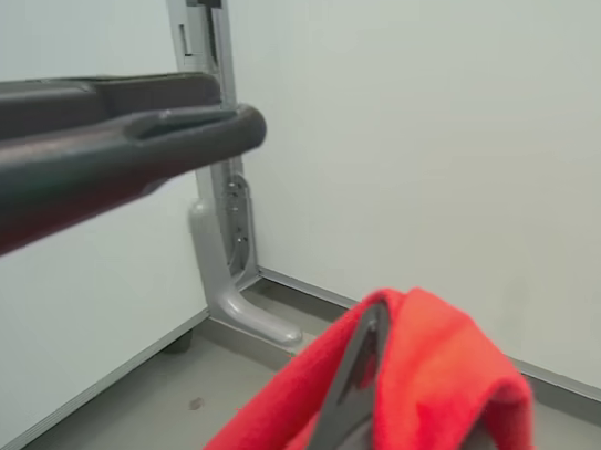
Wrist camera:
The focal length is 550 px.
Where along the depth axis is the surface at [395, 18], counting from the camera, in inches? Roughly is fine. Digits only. 24
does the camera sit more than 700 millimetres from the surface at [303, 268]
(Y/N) Y
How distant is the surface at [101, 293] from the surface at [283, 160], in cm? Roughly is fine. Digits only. 30
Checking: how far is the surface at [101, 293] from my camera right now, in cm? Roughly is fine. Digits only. 67
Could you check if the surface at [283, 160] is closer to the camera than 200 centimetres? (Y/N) Y
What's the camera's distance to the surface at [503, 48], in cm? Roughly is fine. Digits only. 56
